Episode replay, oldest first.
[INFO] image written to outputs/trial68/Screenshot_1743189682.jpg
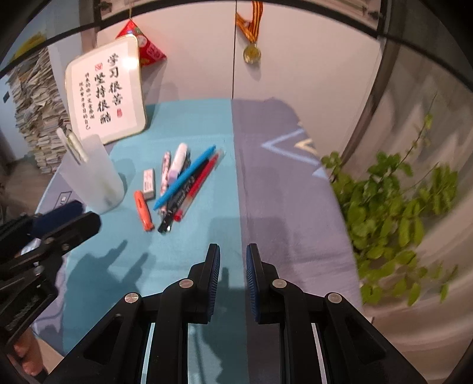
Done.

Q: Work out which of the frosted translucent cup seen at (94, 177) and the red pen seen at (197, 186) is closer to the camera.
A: The frosted translucent cup
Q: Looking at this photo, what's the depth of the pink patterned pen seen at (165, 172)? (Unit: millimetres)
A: 259 mm
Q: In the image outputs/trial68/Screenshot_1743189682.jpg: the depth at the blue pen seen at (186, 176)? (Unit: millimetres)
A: 247 mm
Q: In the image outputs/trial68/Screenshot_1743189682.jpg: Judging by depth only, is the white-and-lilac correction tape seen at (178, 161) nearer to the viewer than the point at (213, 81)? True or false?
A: True
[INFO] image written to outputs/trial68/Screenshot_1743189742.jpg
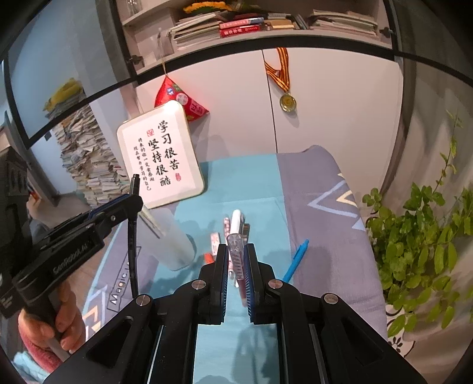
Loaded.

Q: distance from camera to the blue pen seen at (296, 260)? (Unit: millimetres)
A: 271 mm
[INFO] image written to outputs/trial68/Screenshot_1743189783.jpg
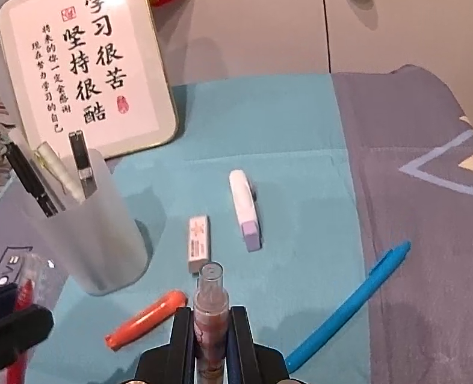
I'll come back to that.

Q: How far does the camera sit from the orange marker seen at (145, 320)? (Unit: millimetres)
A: 248 mm
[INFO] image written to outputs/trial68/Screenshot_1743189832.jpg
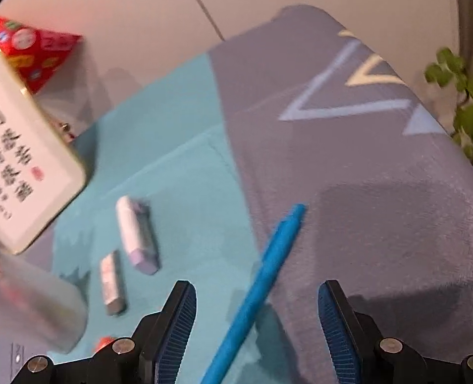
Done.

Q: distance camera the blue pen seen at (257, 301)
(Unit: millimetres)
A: 172 mm
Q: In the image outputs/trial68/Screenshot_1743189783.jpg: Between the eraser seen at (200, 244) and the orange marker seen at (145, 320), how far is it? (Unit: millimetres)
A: 75 mm
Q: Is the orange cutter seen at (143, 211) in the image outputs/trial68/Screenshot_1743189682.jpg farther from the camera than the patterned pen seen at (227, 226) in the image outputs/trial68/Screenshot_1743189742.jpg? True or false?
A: False
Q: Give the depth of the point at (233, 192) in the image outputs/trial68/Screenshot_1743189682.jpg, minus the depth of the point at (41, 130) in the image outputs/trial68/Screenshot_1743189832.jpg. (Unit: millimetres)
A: -61 mm
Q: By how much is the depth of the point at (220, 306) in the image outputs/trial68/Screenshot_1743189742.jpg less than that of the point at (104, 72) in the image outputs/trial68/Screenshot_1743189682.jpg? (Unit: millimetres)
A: 167 mm
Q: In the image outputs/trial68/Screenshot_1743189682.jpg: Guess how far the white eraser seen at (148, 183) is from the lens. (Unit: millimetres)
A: 244 mm
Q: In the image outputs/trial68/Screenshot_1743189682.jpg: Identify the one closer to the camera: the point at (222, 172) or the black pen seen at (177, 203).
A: The black pen seen at (177, 203)
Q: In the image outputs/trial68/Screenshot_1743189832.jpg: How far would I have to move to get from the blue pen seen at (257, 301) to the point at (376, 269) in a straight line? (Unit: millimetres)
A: 72 mm
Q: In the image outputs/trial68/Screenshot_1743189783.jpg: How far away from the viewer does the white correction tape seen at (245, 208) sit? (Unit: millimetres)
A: 295 mm
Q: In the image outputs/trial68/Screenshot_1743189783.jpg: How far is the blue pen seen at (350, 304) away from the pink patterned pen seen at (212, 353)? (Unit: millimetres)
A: 158 mm
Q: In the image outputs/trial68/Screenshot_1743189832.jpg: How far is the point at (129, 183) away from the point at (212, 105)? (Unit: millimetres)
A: 118 mm
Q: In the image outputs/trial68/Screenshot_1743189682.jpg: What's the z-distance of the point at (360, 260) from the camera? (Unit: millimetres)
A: 422 mm
